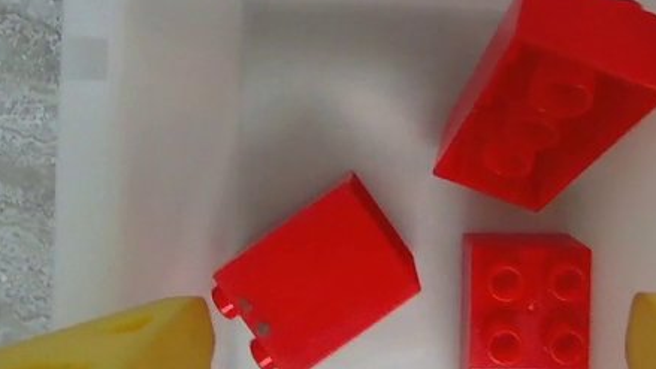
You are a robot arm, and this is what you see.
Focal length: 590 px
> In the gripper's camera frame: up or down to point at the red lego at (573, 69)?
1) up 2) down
1) up
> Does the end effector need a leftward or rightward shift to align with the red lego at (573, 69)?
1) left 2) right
2) right
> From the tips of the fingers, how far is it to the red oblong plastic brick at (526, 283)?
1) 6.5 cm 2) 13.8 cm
1) 6.5 cm
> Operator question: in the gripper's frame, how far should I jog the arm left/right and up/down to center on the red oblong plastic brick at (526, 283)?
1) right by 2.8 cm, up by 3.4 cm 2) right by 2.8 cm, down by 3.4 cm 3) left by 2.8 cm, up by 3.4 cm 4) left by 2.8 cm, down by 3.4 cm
2) right by 2.8 cm, down by 3.4 cm
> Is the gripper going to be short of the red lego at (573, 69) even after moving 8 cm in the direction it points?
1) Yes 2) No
2) No
